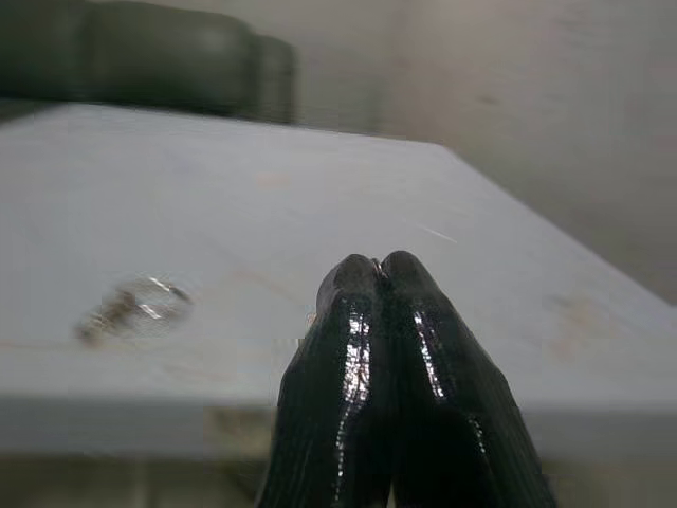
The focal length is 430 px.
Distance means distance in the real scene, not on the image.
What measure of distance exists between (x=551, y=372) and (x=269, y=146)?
637 millimetres

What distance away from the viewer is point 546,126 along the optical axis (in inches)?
32.39

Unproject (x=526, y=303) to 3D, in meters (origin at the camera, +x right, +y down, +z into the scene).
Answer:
(0.141, 0.040, 0.317)

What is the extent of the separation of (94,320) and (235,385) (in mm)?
96

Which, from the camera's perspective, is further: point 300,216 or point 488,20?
point 488,20

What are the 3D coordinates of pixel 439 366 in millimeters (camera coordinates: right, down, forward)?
(15, 17, 62)

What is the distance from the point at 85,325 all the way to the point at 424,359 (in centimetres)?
23.3

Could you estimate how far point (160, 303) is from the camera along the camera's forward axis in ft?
0.860

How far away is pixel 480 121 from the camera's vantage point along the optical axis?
1.002 metres

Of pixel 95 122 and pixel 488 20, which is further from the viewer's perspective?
pixel 488 20

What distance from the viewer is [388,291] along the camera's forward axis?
7.9 centimetres

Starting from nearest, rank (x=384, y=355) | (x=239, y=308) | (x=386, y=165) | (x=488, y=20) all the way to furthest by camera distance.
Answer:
1. (x=384, y=355)
2. (x=239, y=308)
3. (x=386, y=165)
4. (x=488, y=20)

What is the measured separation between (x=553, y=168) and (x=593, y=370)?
66.2 centimetres

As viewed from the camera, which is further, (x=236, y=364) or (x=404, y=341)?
(x=236, y=364)

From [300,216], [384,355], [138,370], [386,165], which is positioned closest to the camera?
[384,355]

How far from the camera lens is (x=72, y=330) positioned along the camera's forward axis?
232 millimetres

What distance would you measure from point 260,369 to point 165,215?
0.726 feet

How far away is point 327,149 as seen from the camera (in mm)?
783

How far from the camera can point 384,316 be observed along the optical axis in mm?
74

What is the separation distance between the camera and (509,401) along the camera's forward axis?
0.062 metres

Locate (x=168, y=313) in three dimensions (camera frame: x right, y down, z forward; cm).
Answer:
(-10.2, 3.8, 25.4)

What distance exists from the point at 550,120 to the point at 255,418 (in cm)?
82.8

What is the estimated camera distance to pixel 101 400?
0.208m
